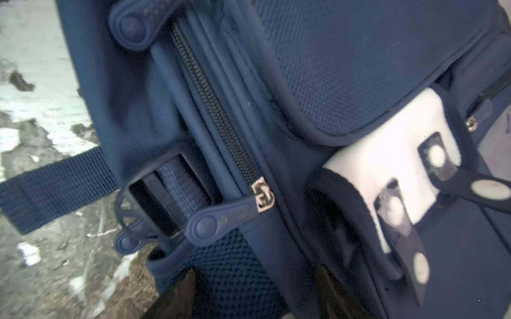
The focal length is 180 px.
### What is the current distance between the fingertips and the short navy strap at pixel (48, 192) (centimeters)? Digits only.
10.2

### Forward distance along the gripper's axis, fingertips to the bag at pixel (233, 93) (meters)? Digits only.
0.016

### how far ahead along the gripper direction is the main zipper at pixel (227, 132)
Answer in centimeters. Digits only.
1.0

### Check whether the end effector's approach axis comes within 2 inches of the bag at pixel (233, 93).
no

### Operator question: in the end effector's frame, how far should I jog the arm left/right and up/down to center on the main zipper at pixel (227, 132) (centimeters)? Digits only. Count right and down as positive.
(-1.0, -6.3)

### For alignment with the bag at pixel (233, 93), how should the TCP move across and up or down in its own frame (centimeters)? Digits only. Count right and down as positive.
(-0.7, -7.7)

